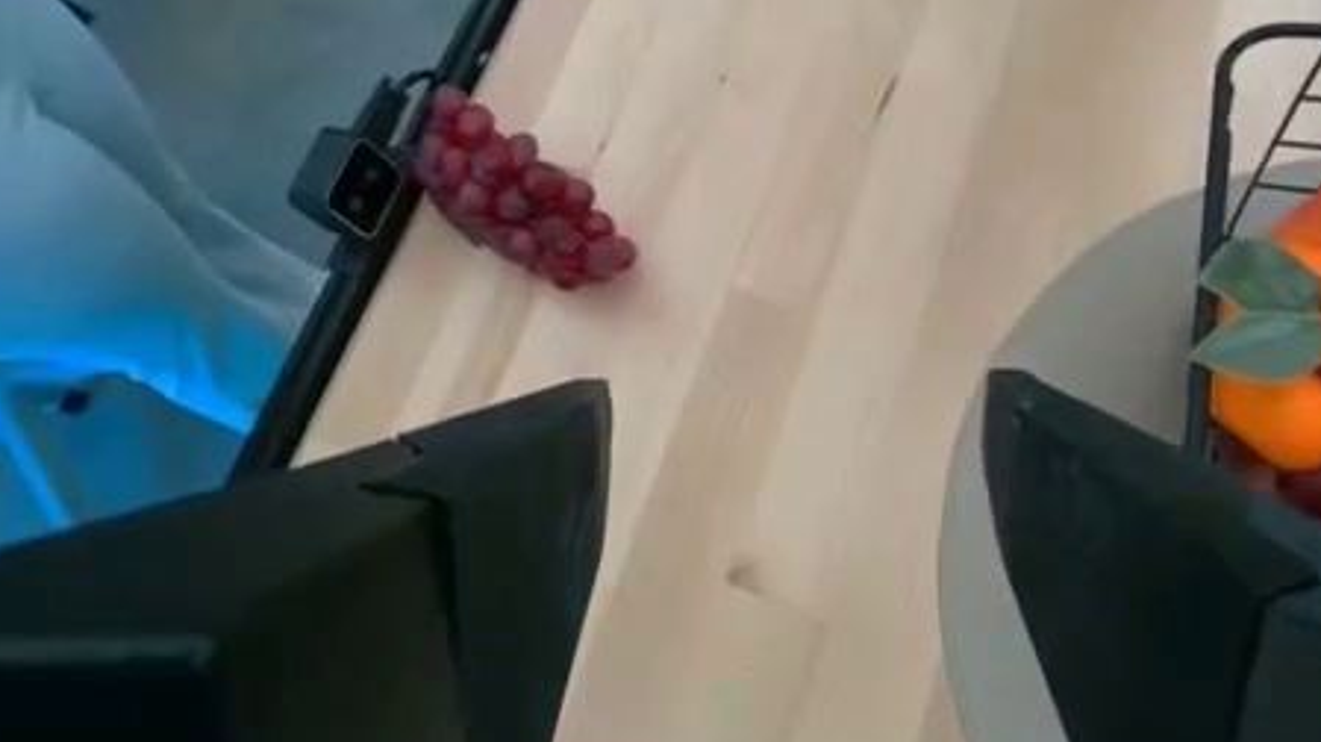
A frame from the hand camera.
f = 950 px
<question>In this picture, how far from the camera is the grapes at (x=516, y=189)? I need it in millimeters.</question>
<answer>Around 482 millimeters.</answer>
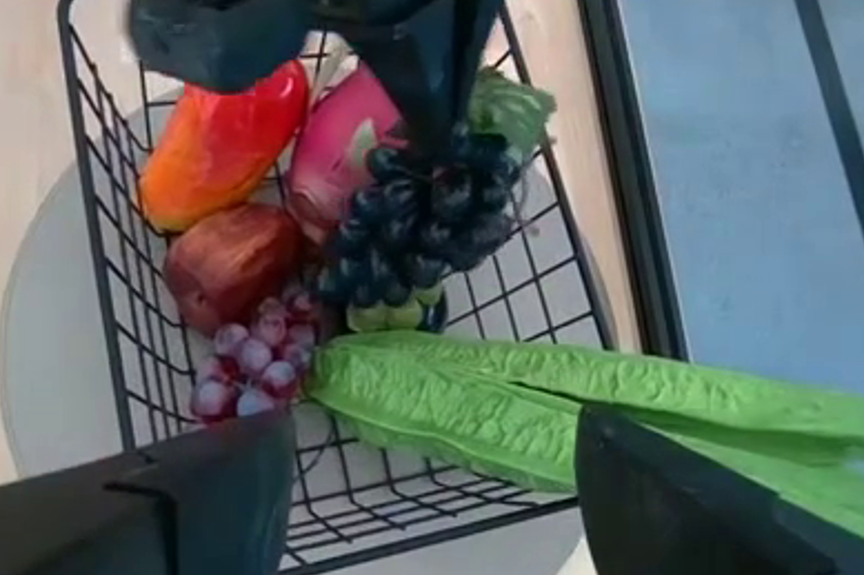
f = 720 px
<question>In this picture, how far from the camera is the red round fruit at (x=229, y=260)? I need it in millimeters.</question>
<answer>Around 363 millimeters.</answer>
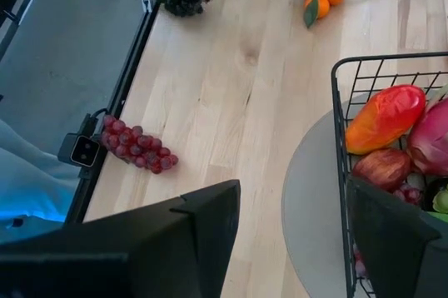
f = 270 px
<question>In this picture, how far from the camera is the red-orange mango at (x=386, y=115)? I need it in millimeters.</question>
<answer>Around 327 millimeters.</answer>
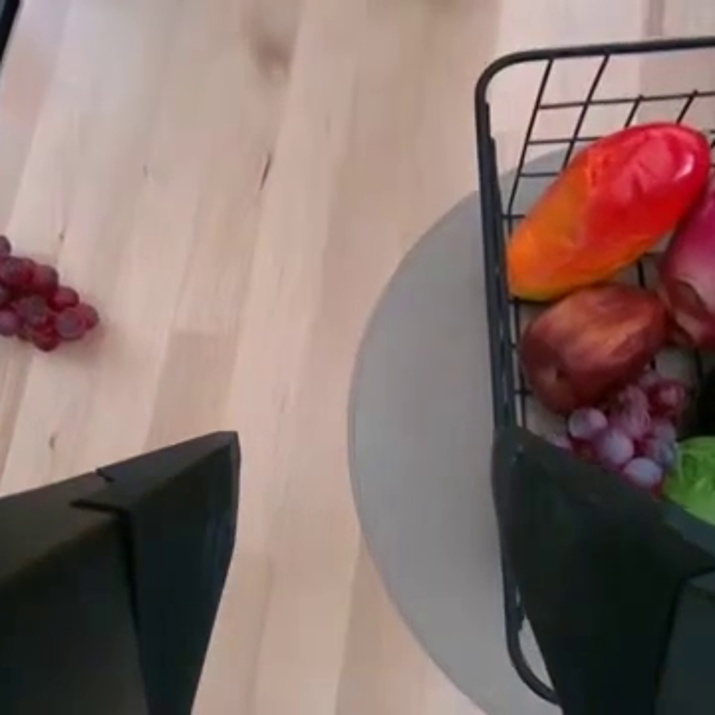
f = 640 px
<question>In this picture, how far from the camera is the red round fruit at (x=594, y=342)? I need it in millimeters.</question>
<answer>Around 316 millimeters.</answer>
